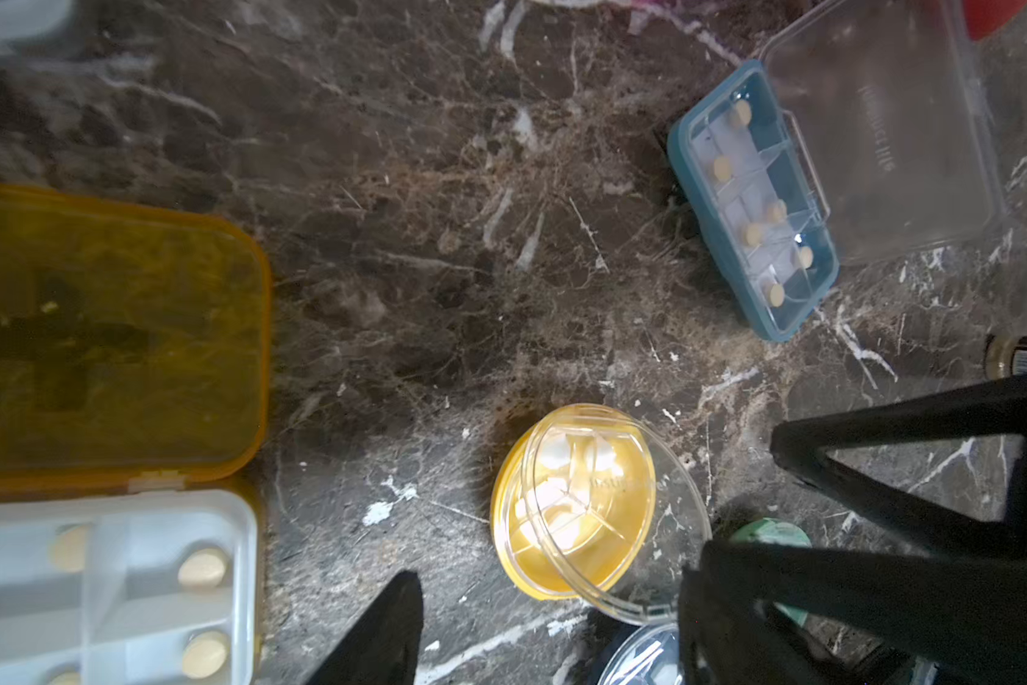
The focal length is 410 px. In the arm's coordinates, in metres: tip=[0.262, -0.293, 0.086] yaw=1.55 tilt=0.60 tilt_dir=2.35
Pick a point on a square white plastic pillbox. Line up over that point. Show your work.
Square white plastic pillbox: pixel (108, 621)
Spot straight below the gripper: (465, 491)
Gap right in the image ≈ -0.103 m
Gap up in the image ≈ -0.017 m
Image right, in the arm's axes = (cos(yaw), sin(yaw)) = (cos(1.55), sin(1.55)) = (0.021, 1.000)
Image up, in the arm's axes = (-sin(yaw), cos(yaw)) = (-1.000, 0.021)
Move = gap right * image right + gap up * image up = -0.103 * (0.021, 1.000) + (-0.017) * (-1.000, 0.021) = (0.015, -0.103) m
Goal = tip + move = (0.262, -0.293) + (0.015, -0.103) = (0.277, -0.396) m
Distance to move = sqrt(0.015^2 + (-0.103)^2) = 0.104 m
Lined up already (within 0.02 m)? 0.104 >= 0.02, so no
